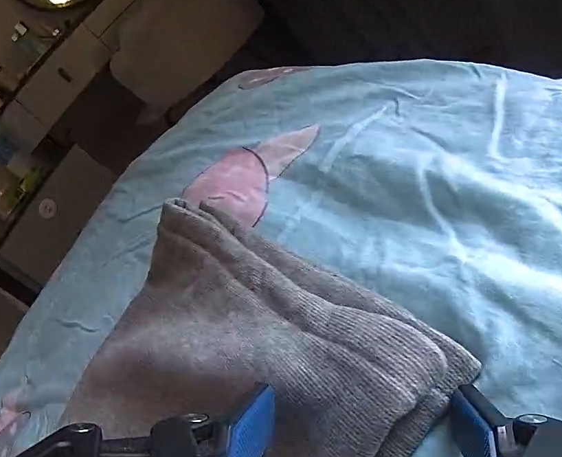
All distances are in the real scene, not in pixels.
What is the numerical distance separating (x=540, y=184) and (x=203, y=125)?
1.274 ft

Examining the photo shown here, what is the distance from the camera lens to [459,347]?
0.497 ft

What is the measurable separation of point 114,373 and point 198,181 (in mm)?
205

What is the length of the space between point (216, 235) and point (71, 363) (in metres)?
0.222

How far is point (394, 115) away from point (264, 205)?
10.2 cm

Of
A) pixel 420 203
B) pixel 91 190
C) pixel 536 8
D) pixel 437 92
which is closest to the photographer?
pixel 420 203

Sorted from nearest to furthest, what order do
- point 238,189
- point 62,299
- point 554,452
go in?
point 554,452 < point 238,189 < point 62,299

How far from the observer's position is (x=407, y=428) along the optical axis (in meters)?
0.144

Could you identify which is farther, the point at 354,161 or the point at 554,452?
the point at 354,161

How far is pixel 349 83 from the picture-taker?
0.394 meters

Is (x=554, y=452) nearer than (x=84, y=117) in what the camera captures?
Yes

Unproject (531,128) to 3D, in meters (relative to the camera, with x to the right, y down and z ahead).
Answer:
(0.121, -0.052, 0.228)

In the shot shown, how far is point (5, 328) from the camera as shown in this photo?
1.749 metres

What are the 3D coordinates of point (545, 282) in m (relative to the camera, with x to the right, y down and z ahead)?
(0.088, 0.017, 0.156)

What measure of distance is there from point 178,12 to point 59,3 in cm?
68.1

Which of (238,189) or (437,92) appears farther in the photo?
(238,189)

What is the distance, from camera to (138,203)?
0.511 m

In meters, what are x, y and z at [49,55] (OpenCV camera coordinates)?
(-0.683, -0.505, 1.327)

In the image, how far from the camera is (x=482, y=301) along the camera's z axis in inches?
6.53

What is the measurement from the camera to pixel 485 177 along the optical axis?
21.3 centimetres

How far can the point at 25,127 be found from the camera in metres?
1.353

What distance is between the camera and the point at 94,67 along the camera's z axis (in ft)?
4.492

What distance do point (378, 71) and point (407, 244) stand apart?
213 mm
